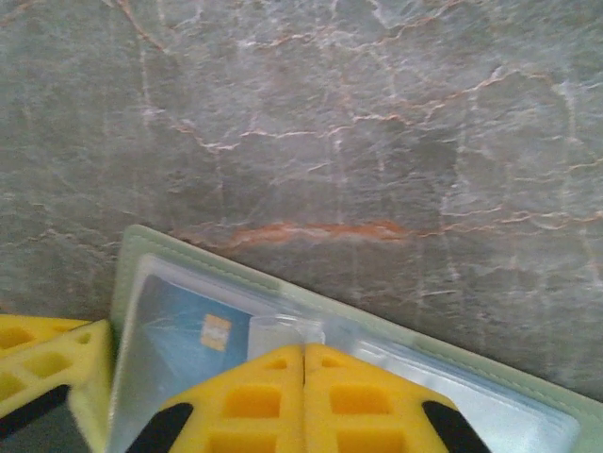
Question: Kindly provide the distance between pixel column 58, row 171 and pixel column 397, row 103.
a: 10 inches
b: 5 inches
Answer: b

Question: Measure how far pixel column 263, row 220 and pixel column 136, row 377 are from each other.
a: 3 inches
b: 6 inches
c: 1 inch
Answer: a

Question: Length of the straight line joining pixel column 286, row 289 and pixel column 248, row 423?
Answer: 2 inches

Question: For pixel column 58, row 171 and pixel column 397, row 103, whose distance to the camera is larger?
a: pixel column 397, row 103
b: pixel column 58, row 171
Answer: b

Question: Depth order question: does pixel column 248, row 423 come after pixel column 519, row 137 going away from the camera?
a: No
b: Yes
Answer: a

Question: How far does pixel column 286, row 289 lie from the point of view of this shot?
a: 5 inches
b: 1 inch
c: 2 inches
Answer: a

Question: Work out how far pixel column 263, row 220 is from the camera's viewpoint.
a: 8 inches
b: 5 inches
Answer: b

